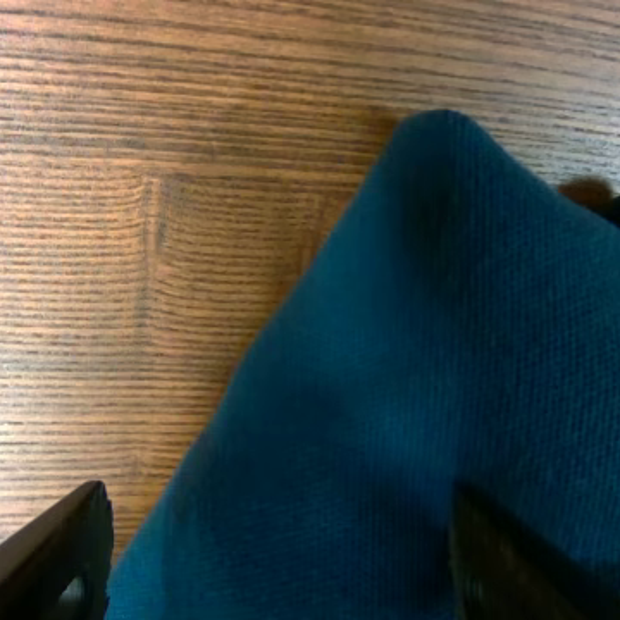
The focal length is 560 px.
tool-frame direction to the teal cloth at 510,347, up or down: up
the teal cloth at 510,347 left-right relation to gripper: right
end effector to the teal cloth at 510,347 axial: 0.010 metres
